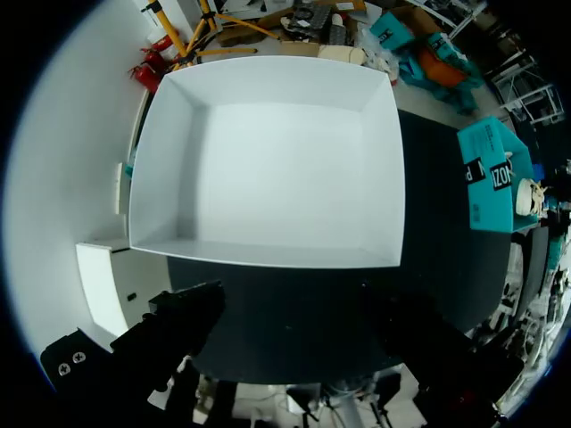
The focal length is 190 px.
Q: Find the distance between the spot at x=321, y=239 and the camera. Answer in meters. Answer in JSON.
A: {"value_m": 0.347}
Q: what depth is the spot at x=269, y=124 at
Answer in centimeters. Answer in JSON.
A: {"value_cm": 34.0}
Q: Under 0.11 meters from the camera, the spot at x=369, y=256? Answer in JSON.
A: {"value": false}
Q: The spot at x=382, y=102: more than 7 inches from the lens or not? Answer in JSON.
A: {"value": true}
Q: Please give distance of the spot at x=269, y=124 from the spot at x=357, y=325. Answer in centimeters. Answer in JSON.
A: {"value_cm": 46.2}
